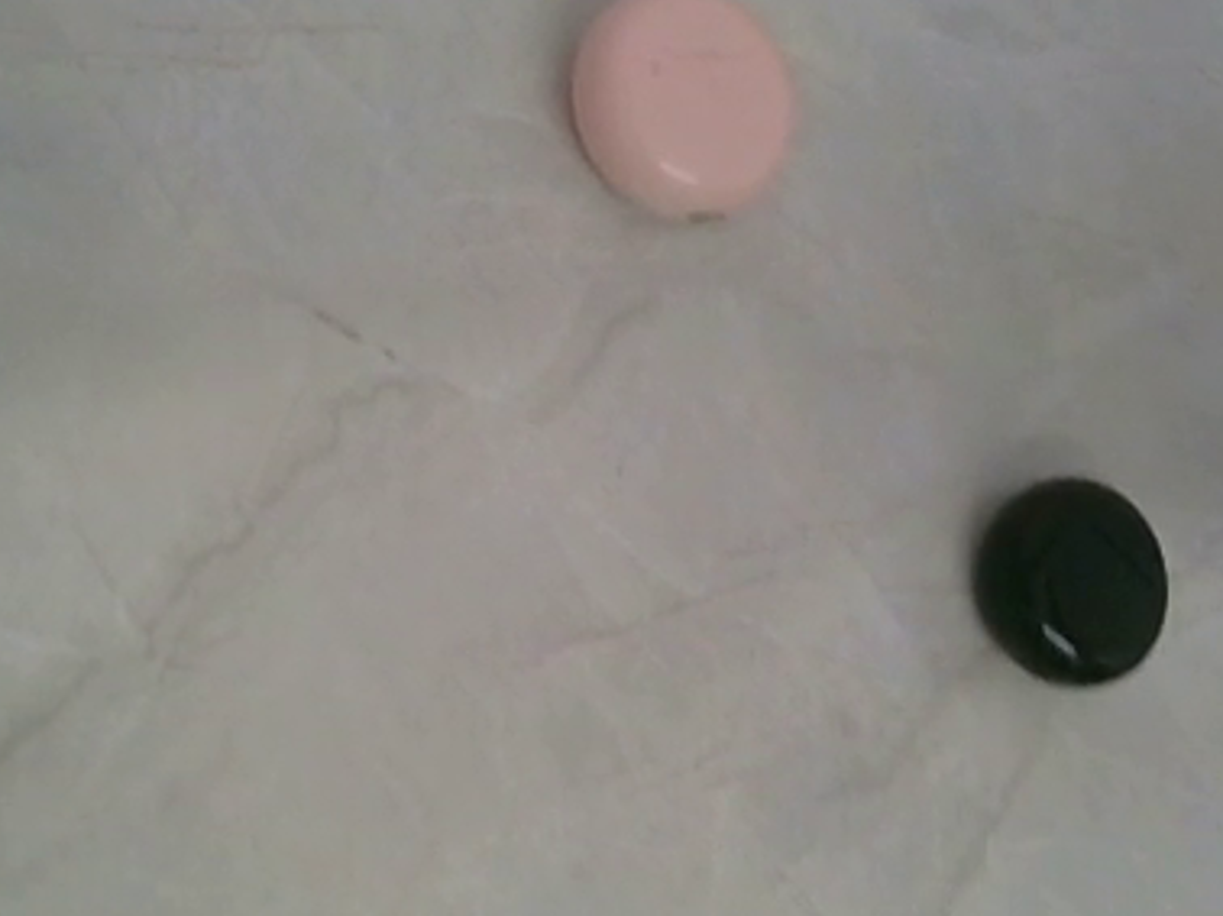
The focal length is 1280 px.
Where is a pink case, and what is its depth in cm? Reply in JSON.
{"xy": [684, 98], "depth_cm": 25.8}
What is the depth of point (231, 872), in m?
0.216
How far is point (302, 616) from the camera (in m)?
0.227
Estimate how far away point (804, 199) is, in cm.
29.1
